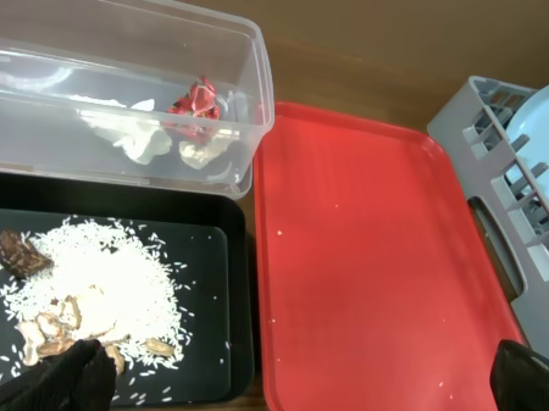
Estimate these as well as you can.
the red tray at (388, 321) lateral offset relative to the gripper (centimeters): right by 9
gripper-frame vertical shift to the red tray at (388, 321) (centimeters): down by 20
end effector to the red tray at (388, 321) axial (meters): 0.25
